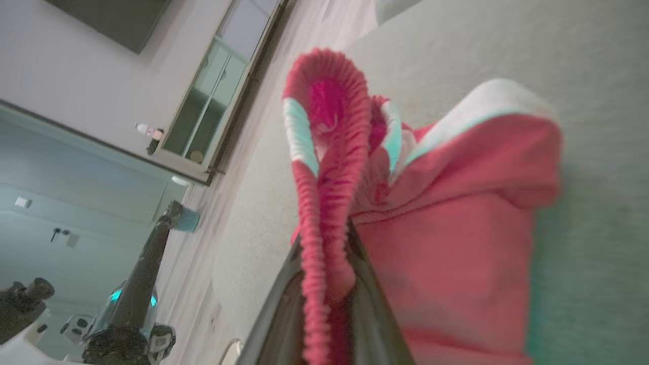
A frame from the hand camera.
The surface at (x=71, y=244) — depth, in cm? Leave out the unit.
241.5
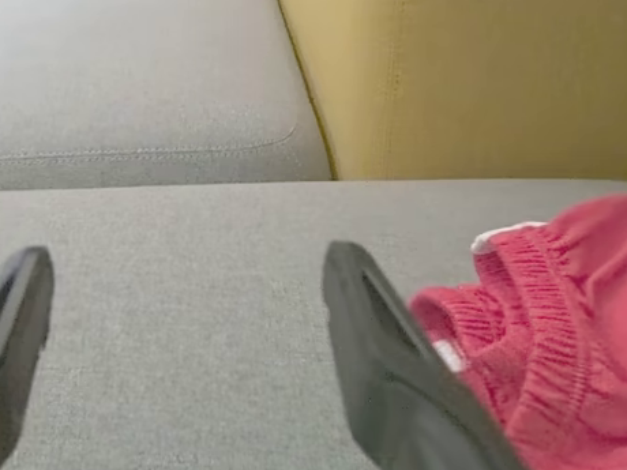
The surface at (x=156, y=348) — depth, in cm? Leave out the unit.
32.3
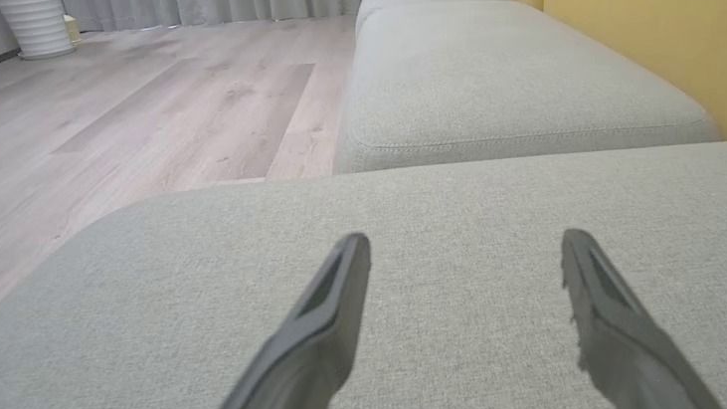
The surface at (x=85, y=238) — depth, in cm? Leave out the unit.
47.4
